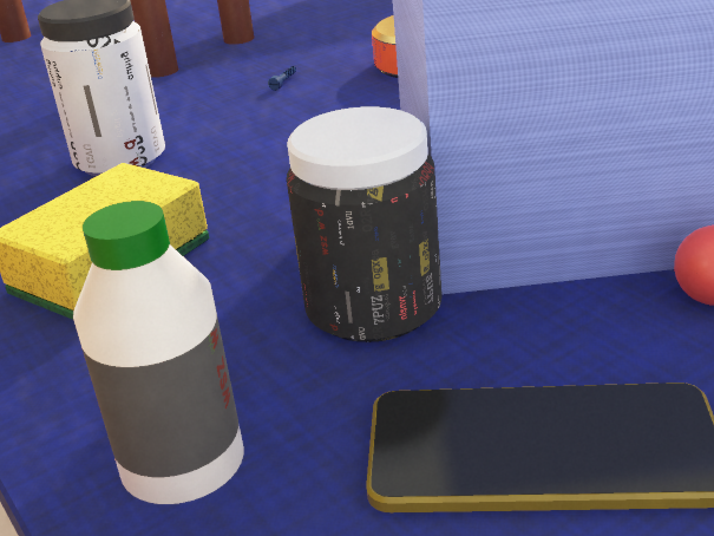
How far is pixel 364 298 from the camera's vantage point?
456mm

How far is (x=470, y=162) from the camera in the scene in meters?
0.469

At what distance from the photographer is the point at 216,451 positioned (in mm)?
390

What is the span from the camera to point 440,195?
1.567ft

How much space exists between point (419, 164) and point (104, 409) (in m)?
0.177

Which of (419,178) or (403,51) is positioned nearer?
(419,178)

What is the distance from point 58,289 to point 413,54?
228 millimetres

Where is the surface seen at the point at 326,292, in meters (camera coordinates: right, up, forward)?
(-0.015, -0.012, 0.463)

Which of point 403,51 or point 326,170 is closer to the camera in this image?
point 326,170

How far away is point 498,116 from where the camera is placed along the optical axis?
0.458m

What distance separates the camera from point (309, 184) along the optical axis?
17.39 inches

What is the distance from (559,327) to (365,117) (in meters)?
0.141

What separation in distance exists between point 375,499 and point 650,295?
199 millimetres

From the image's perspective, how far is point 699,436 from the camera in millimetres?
386

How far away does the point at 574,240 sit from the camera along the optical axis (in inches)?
19.51

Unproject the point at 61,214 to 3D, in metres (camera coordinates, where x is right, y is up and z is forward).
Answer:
(-0.168, 0.031, 0.544)
